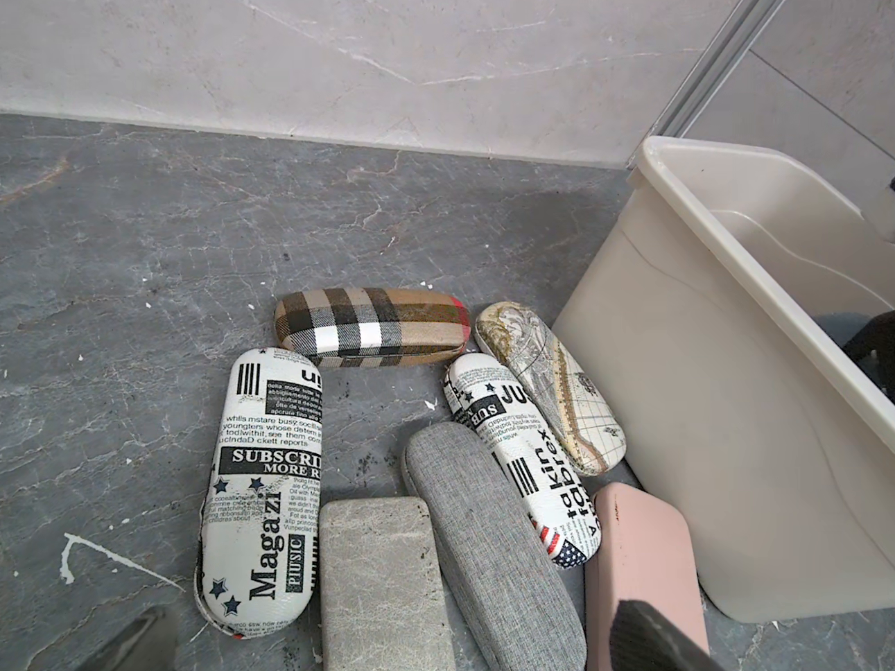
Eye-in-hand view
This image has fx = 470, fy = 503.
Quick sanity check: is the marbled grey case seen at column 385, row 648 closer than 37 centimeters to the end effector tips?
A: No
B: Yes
B
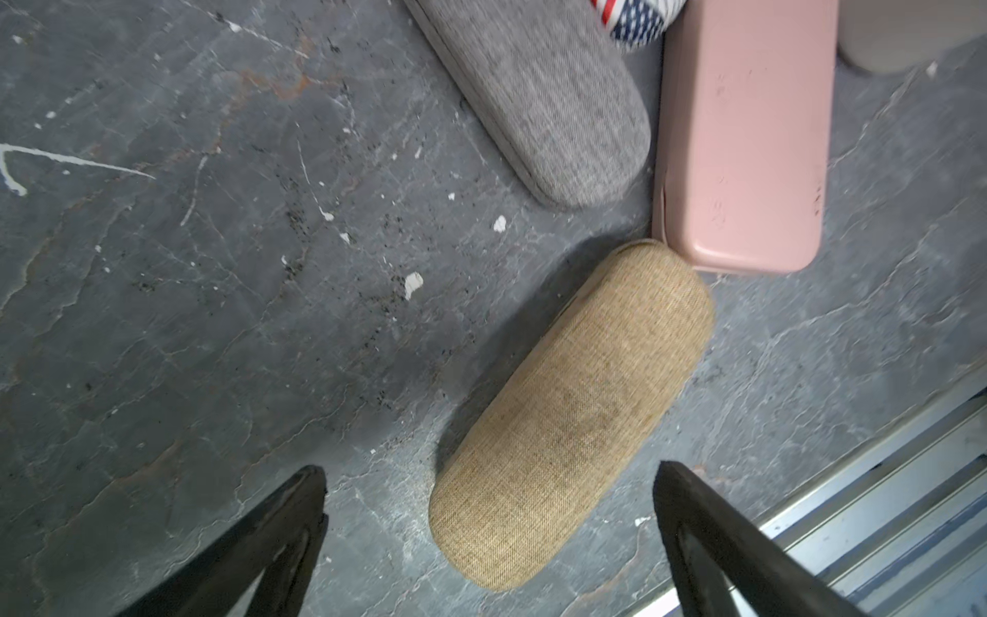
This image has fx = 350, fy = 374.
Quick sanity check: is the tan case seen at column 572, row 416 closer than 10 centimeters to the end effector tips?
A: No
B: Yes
B
